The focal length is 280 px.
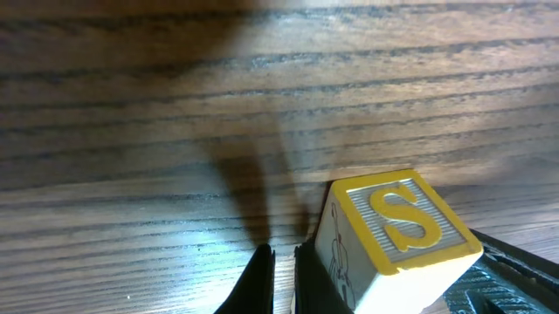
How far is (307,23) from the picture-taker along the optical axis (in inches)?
1.98

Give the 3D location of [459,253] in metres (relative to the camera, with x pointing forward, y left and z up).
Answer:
(0.066, -0.042, -0.023)

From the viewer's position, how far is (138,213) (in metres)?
0.07

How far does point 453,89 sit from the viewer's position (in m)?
0.07

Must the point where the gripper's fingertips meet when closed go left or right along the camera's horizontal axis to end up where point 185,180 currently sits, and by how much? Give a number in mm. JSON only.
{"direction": "left", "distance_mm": 22}

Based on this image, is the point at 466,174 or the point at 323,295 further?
the point at 466,174

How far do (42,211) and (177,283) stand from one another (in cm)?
5.1

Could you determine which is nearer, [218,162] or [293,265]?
[218,162]

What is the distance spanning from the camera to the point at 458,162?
0.09 meters

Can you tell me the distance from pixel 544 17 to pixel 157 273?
12.3 centimetres

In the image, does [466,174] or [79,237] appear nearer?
[79,237]

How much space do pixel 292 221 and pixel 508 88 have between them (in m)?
0.07

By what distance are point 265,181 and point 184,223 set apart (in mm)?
25

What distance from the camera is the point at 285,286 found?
0.12 meters

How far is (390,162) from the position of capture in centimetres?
8.3

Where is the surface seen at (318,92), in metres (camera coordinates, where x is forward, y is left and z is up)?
(0.061, -0.008, 0.014)

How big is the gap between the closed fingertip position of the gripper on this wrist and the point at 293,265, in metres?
0.02

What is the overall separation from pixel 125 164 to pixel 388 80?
0.06 meters

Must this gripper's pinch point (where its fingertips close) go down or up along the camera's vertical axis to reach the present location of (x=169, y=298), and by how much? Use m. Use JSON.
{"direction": "down", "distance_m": 0.018}

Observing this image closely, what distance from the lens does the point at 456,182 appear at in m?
0.10

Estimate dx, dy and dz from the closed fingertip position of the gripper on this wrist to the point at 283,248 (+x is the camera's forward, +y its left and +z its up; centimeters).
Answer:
(0.5, -0.2, 0.2)

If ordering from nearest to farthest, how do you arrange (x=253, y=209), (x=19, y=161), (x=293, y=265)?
(x=19, y=161)
(x=253, y=209)
(x=293, y=265)

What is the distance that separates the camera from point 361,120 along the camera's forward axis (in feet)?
0.23

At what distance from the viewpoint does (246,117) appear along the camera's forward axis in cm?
6.0

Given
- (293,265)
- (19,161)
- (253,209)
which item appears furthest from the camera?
(293,265)

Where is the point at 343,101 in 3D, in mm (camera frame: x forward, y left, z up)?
(64, -14, 13)

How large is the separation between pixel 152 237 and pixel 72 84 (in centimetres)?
4.7
